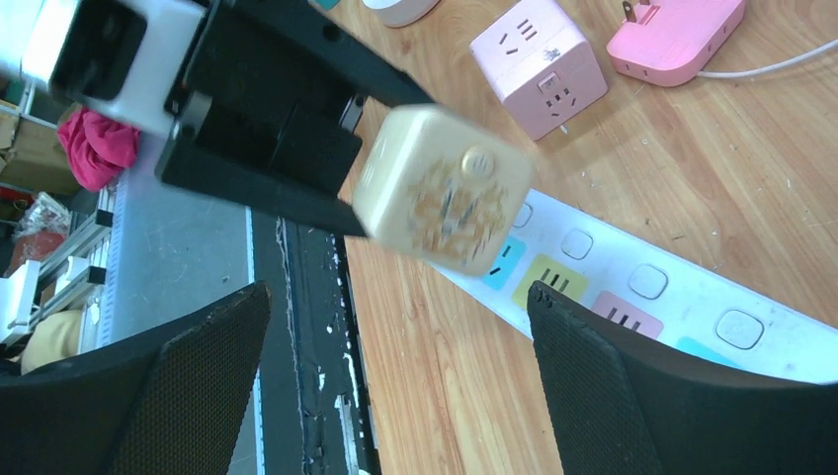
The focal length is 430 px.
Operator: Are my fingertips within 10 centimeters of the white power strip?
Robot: No.
